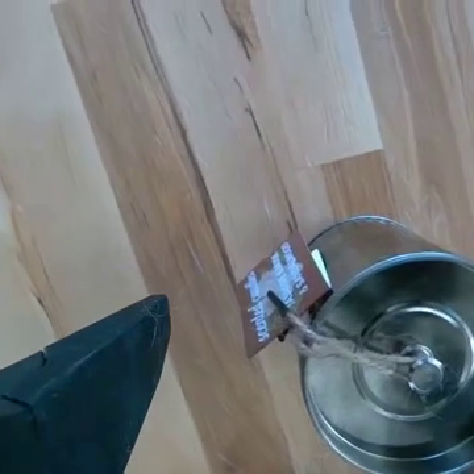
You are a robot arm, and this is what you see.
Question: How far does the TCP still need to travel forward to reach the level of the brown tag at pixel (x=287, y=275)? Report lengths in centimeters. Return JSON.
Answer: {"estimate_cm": 3.7}

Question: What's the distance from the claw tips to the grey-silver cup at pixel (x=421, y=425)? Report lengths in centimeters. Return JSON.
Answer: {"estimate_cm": 5.8}

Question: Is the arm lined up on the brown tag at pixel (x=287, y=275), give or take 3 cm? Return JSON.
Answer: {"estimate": true}

